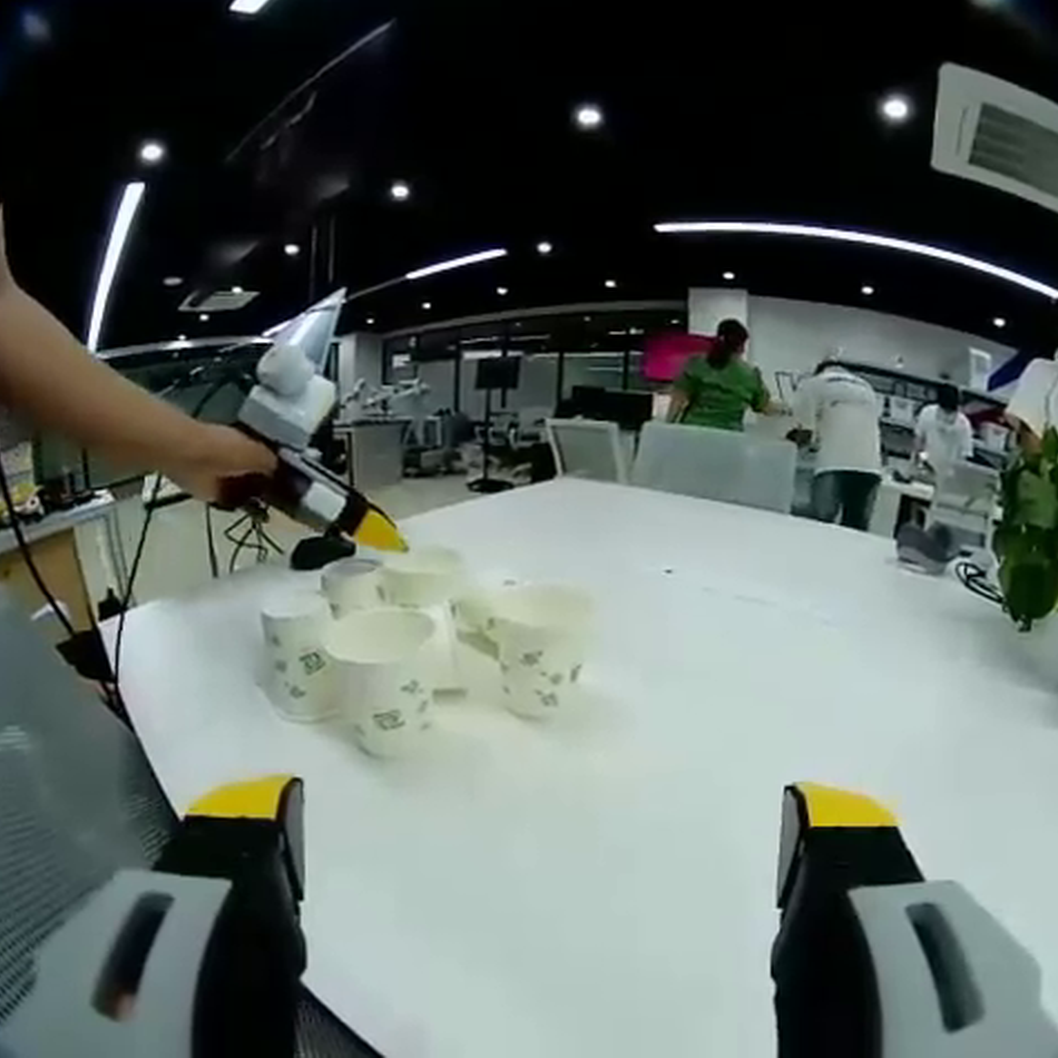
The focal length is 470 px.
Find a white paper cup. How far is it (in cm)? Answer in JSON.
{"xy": [540, 633], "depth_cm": 30.2}
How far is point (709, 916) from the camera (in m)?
0.172
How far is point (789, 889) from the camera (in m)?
0.066
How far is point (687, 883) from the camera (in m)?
0.194
